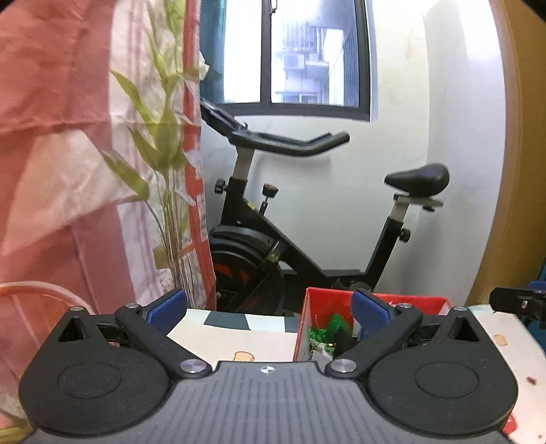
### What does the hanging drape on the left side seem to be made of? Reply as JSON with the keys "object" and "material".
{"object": "drape", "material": "fabric"}

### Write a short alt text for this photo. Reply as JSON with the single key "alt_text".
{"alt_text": "Black gripper fingers in front of a light patterned tabletop with an open box on it, with an exercise bike, a window and a leaf-print curtain behind."}

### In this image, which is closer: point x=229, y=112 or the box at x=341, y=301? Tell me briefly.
The box at x=341, y=301 is closest.

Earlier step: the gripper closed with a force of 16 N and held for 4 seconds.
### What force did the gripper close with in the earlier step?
16 N

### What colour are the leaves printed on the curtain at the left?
The leaves on the curtain are green.

